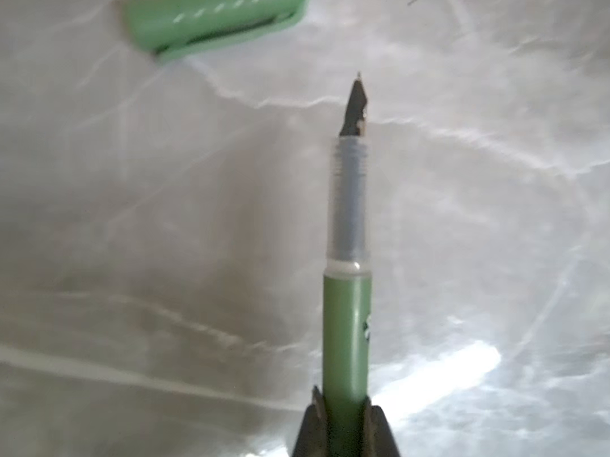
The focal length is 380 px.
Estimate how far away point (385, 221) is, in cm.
13.8
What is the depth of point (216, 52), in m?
0.124
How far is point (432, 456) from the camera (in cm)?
14.0
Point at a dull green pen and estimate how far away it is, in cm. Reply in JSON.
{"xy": [346, 282], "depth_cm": 9.1}
